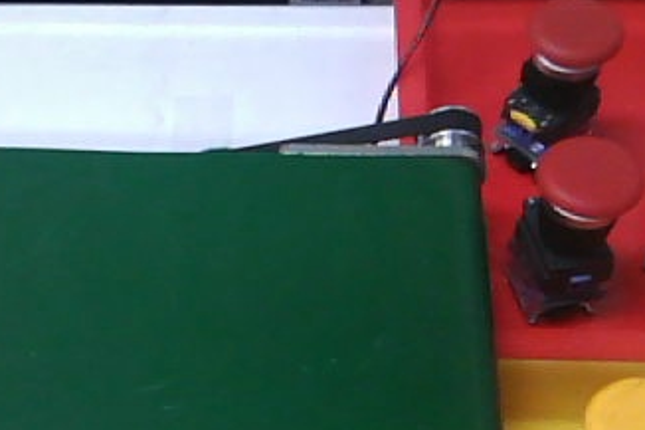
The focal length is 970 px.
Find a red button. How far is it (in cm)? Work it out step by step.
Location: (576, 30)
Opposite edges: (531, 33), (622, 33)
Span in pixels = 622 − 531 = 91 px
True span ≈ 3.6 cm
Depth = focal length × true span ÷ span in pixels = 970 × 3.6 ÷ 91 = 38.4 cm
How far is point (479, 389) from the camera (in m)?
0.325
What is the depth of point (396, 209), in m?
0.366
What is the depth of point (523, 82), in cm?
42.6
